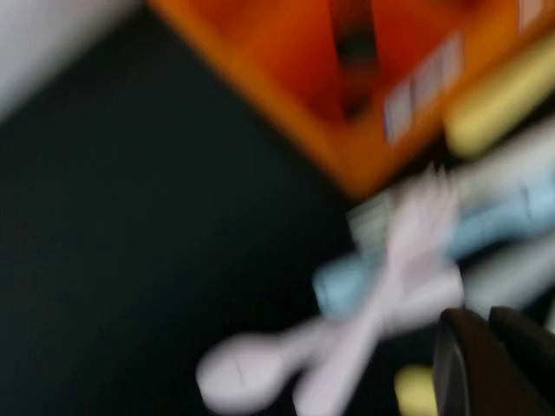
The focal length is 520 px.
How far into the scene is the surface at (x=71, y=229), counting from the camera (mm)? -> 338
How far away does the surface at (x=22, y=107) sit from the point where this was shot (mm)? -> 350
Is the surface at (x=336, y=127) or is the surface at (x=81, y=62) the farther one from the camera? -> surface at (x=81, y=62)
